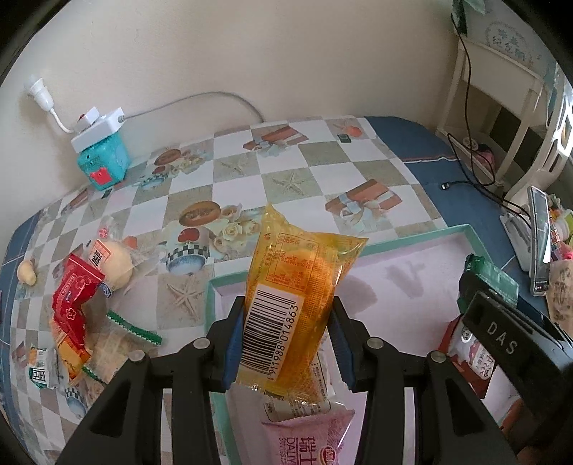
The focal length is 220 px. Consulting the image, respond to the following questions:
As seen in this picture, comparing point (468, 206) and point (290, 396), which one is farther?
point (468, 206)

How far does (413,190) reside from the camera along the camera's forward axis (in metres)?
0.262

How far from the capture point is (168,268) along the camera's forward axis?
0.687ft

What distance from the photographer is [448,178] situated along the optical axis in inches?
11.16

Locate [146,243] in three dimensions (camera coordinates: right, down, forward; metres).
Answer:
(-0.167, -0.003, 0.227)

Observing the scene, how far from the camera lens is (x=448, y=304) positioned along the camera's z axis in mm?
174

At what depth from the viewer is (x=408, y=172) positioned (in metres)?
0.283

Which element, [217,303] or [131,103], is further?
[131,103]

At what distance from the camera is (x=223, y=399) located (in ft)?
0.411

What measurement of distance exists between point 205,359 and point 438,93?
646mm

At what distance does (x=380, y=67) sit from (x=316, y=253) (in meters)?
0.441

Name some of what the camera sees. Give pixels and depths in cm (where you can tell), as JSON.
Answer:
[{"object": "round bun", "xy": [115, 265], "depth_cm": 17.4}, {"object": "checked tablecloth", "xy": [287, 168], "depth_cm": 28.8}, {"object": "power adapter", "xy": [100, 130]}, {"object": "pink-and-white packet", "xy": [308, 440]}, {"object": "yellow-orange snack packet", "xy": [294, 297], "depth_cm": 9.9}, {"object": "pink tray", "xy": [412, 265], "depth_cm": 20.0}]

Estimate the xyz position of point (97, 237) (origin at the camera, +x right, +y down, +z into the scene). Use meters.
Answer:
(-0.205, -0.009, 0.174)

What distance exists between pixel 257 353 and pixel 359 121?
412 millimetres

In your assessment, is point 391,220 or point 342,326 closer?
point 342,326

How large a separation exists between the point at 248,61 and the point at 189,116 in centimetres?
14.4

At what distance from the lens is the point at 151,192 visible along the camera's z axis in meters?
0.278

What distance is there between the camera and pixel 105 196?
0.287 metres
